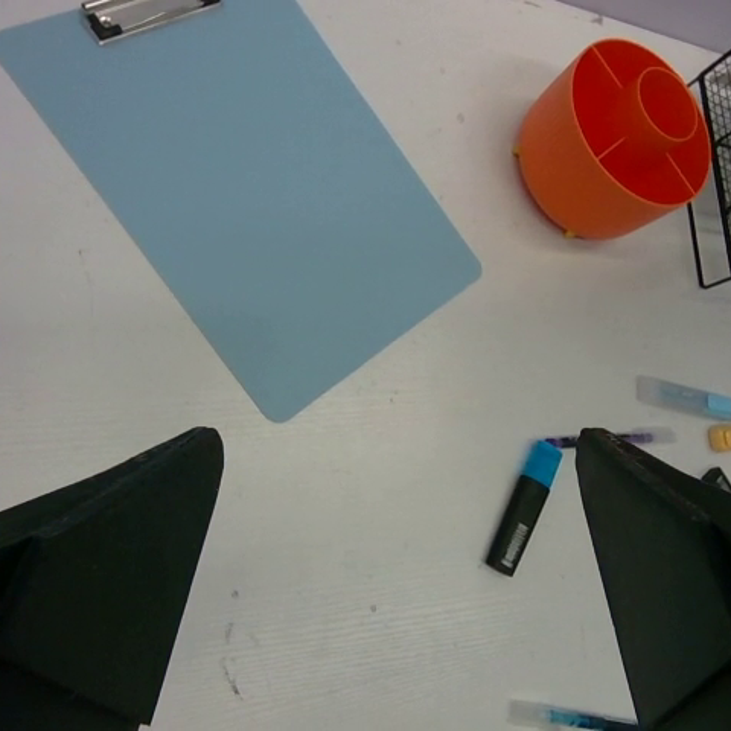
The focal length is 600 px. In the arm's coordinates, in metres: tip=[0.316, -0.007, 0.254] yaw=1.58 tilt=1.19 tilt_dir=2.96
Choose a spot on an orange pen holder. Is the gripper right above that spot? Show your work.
Orange pen holder: at (614, 143)
Going straight down, the gripper lands at: (239, 494)
Error right in the picture ≈ 0.245 m
Error up in the picture ≈ 0.263 m
Picture right, in the arm's axes = (cos(yaw), sin(yaw)) = (cos(1.58), sin(1.58)) = (-0.009, 1.000)
Picture up, in the arm's axes = (-sin(yaw), cos(yaw)) = (-1.000, -0.009)
Move = error right × picture right + error up × picture up = 0.245 × (-0.009, 1.000) + 0.263 × (-1.000, -0.009) = (-0.265, 0.243) m
New position = tip + move = (0.316, -0.007) + (-0.265, 0.243) = (0.051, 0.236) m
Length of the move = √((-0.265)² + 0.243²) = 0.360 m
Lined up (within 0.02 m)? 0.360 ≥ 0.02, so no
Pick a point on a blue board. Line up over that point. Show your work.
Blue board: at (218, 125)
Going straight down, the gripper lands at: (239, 494)
Error right in the picture ≈ -0.035 m
Error up in the picture ≈ 0.257 m
Picture right, in the arm's axes = (cos(yaw), sin(yaw)) = (cos(1.58), sin(1.58)) = (-0.009, 1.000)
Picture up, in the arm's axes = (-sin(yaw), cos(yaw)) = (-1.000, -0.009)
Move = error right × picture right + error up × picture up = -0.035 × (-0.009, 1.000) + 0.257 × (-1.000, -0.009) = (-0.257, -0.037) m
New position = tip + move = (0.316, -0.007) + (-0.257, -0.037) = (0.059, -0.044) m
Length of the move = √((-0.257)² + (-0.037)²) = 0.260 m
Lined up before moving (within 0.02 m)? 0.260 ≥ 0.02, so no
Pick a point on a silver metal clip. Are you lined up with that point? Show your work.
Silver metal clip: at (113, 26)
Going straight down, the gripper lands at: (239, 494)
Error right in the picture ≈ -0.108 m
Error up in the picture ≈ 0.308 m
Picture right, in the arm's axes = (cos(yaw), sin(yaw)) = (cos(1.58), sin(1.58)) = (-0.009, 1.000)
Picture up, in the arm's axes = (-sin(yaw), cos(yaw)) = (-1.000, -0.009)
Move = error right × picture right + error up × picture up = -0.108 × (-0.009, 1.000) + 0.308 × (-1.000, -0.009) = (-0.307, -0.111) m
New position = tip + move = (0.316, -0.007) + (-0.307, -0.111) = (0.009, -0.118) m
Length of the move = √((-0.307)² + (-0.111)²) = 0.326 m
Lined up (within 0.02 m)? 0.326 ≥ 0.02, so no
